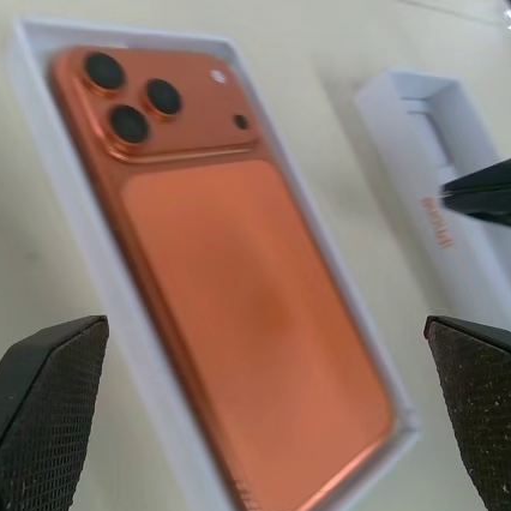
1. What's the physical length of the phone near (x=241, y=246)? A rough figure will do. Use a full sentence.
Tip to tip, the phone near (x=241, y=246) measures about 16 cm.
